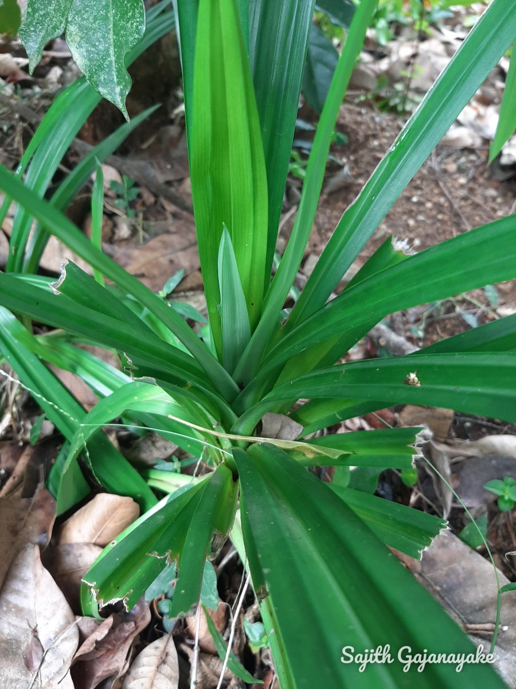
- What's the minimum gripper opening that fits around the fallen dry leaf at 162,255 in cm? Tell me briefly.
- In reality, the fallen dry leaf at 162,255 is 5.9cm wide.
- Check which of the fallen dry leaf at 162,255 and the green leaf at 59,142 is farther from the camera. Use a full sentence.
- Between the fallen dry leaf at 162,255 and the green leaf at 59,142, the one lying at greater depth is the fallen dry leaf.
